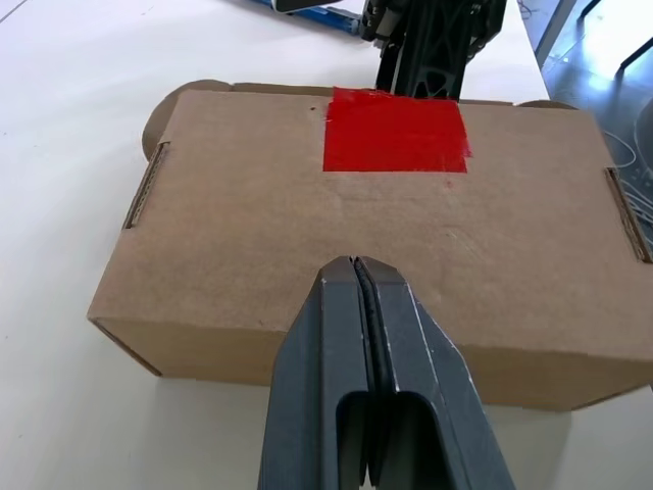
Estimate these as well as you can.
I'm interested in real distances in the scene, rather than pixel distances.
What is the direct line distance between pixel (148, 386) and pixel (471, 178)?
13.5 cm.

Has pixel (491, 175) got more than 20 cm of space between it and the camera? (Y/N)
N.

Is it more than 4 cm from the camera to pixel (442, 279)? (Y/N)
Y.

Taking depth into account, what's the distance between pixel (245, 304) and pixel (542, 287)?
7.5 cm.

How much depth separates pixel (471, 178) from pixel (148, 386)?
2.6 cm.

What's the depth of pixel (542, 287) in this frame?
10.2 cm.

